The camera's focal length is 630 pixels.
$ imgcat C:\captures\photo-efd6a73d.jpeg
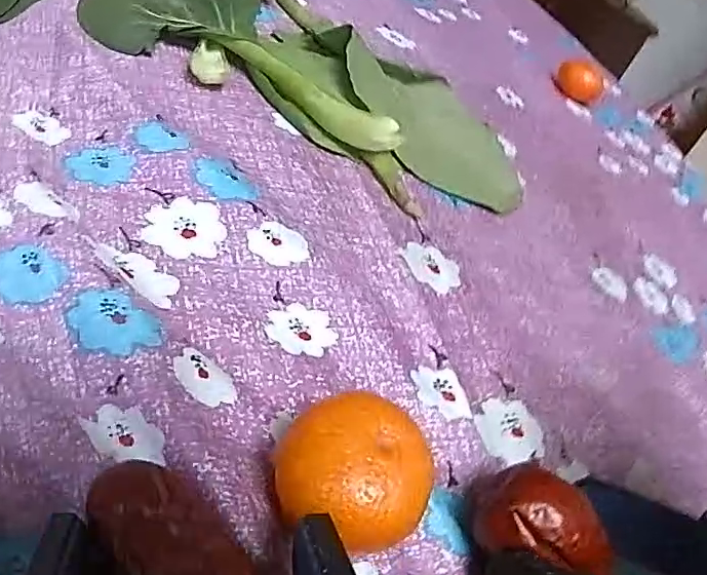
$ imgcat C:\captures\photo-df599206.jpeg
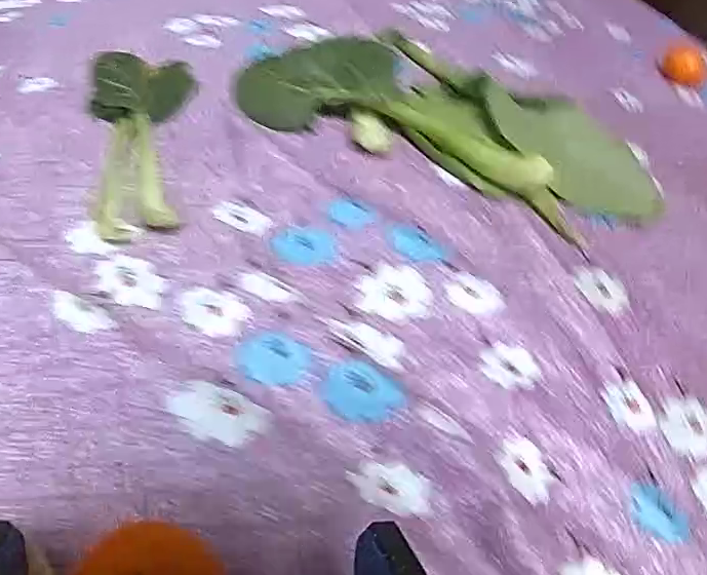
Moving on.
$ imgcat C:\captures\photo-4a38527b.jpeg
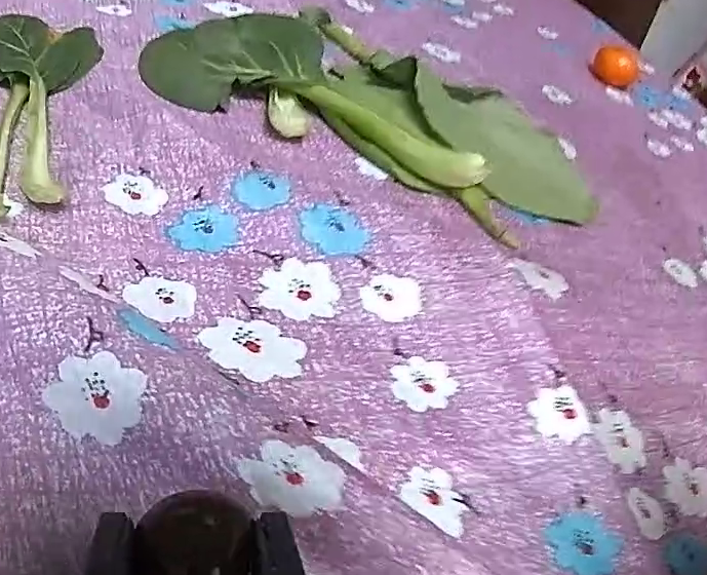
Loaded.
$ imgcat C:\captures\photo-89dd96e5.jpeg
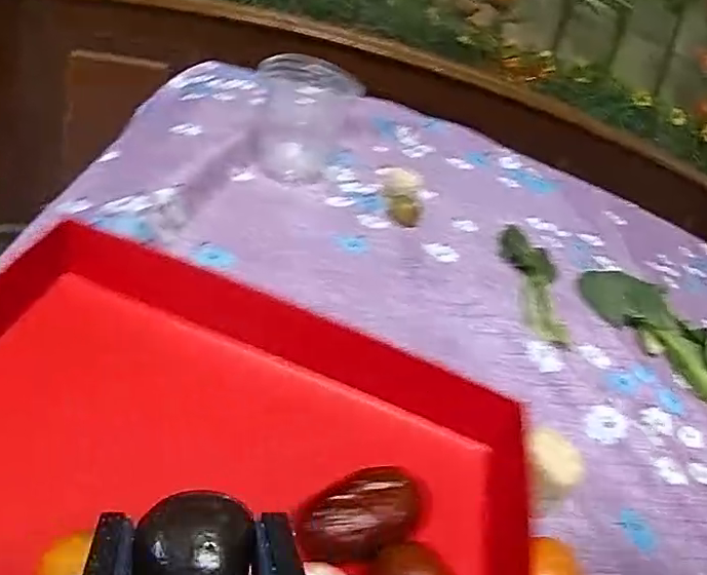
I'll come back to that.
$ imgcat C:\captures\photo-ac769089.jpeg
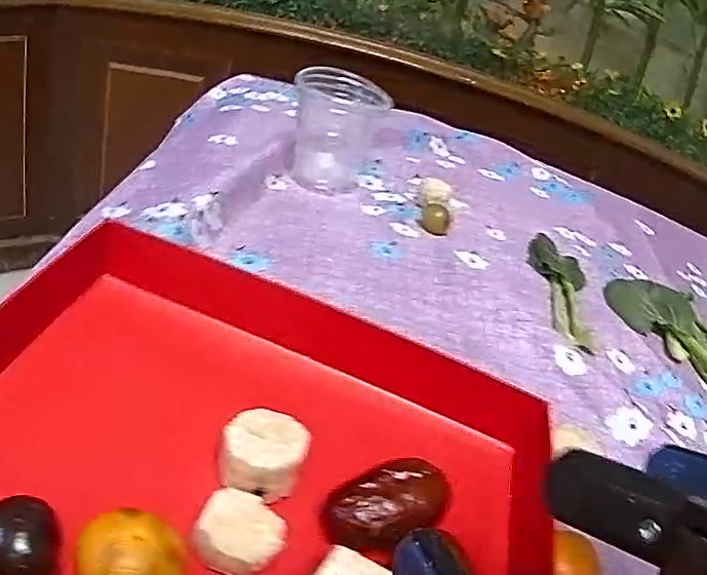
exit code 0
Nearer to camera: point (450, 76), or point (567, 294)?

point (567, 294)

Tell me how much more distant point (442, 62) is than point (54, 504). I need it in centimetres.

115.0

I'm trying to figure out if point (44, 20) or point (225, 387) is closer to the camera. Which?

point (225, 387)

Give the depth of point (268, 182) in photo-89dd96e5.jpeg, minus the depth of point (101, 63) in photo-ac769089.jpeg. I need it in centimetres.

-82.6

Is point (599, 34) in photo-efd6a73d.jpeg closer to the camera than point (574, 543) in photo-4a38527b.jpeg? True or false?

false

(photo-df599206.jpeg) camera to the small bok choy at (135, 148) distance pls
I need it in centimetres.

25.2

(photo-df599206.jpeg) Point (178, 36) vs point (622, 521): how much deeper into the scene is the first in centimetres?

19.5

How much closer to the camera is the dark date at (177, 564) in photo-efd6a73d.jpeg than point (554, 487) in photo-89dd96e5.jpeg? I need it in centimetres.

16.5

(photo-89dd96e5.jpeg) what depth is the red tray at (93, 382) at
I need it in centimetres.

24.0

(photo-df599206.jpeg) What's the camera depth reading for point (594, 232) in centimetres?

26.3

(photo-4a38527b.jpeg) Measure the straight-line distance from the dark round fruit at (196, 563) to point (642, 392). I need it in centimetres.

17.5

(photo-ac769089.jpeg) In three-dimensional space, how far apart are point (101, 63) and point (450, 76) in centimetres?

77.8

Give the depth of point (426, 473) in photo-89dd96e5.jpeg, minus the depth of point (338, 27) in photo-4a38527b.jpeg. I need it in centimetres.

-7.4

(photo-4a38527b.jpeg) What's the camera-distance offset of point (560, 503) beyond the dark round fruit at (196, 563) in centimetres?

6.4

